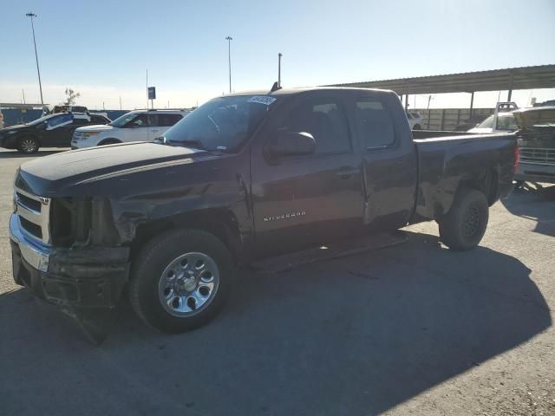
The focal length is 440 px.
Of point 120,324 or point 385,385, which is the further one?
point 120,324

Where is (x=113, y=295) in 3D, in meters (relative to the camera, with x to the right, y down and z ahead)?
(-1.16, 0.62, 3.13)

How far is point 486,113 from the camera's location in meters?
33.4

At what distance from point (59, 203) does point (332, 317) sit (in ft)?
7.80

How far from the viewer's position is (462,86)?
29109 mm

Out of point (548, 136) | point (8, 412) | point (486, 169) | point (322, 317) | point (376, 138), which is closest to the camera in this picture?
point (8, 412)

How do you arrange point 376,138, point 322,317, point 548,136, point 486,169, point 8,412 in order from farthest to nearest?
point 548,136 > point 486,169 > point 376,138 > point 322,317 > point 8,412

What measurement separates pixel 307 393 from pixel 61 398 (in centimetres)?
153

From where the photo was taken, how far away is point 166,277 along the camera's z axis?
3.38m

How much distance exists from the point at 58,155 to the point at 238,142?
168 cm

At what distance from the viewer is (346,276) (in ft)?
16.0

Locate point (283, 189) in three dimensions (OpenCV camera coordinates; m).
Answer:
(0.05, -0.16, 3.87)

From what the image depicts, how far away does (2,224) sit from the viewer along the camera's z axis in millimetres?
6496

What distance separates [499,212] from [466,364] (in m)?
5.88

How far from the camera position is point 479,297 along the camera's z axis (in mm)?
4359

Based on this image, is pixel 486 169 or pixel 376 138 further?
pixel 486 169

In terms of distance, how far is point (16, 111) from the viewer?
48.8 metres

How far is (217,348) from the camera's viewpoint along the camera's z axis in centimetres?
334

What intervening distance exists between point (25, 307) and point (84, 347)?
993 millimetres

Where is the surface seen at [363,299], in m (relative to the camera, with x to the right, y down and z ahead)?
(0.83, 0.88, 4.27)

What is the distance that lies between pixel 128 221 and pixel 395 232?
321cm

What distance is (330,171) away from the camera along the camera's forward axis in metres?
4.18

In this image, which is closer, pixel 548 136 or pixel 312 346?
pixel 312 346
